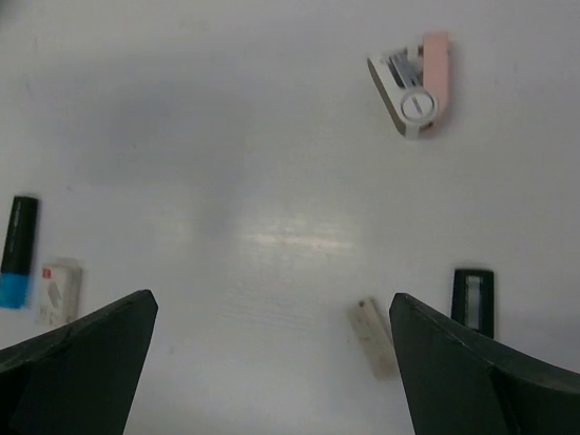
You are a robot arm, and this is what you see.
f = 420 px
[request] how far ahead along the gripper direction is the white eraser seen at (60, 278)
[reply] About 12.8 centimeters.
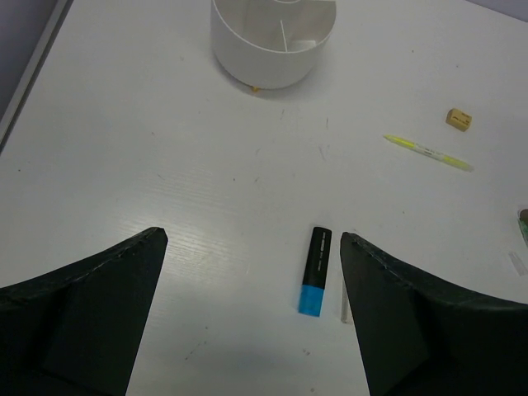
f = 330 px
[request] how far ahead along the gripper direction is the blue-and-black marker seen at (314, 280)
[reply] About 8.8 centimeters.
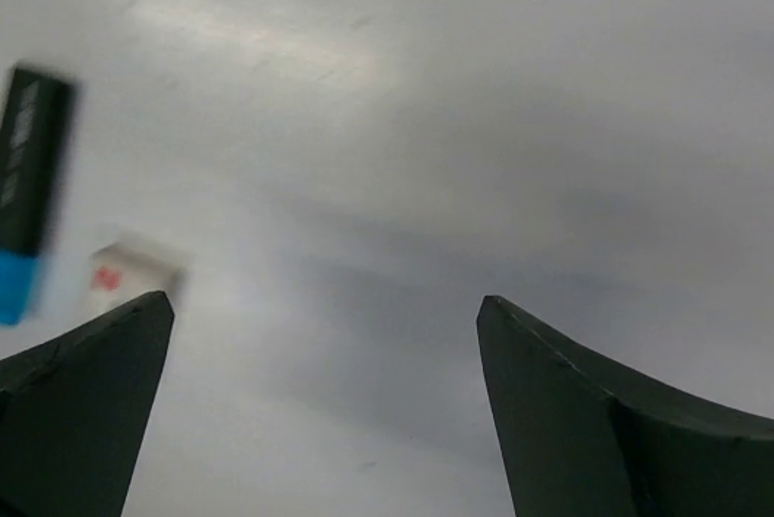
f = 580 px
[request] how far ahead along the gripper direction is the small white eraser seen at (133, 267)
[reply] About 5.4 centimeters.
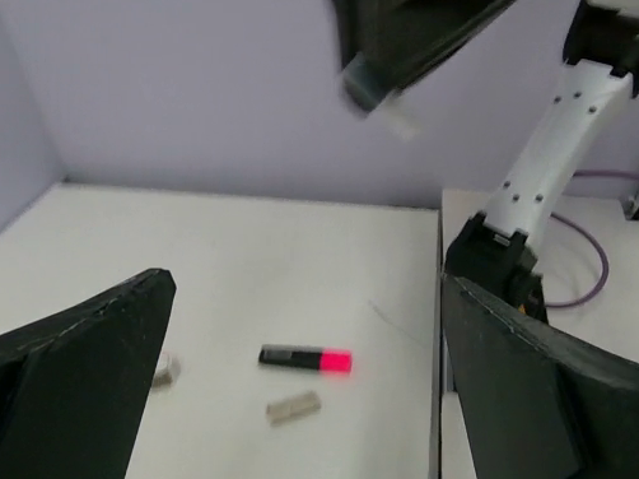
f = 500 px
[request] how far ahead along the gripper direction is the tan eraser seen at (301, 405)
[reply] About 10.9 centimeters.
